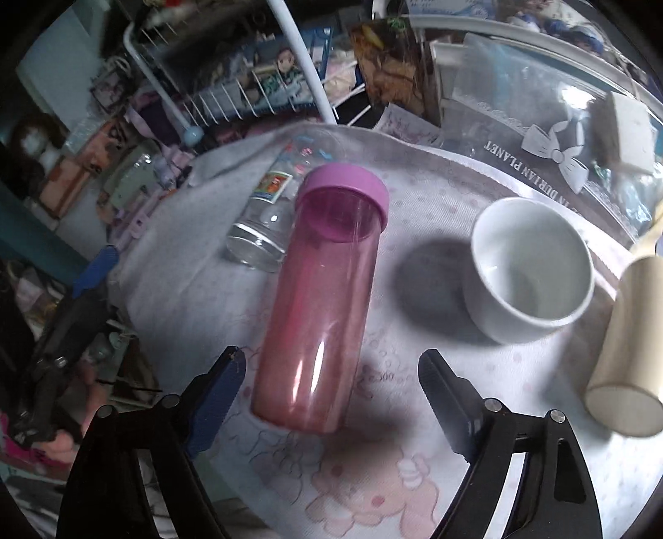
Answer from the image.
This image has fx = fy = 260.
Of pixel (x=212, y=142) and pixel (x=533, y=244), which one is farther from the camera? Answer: Pixel (x=212, y=142)
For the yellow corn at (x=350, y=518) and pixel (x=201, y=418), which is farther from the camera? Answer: Not found
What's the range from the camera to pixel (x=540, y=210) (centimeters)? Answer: 10.8 cm
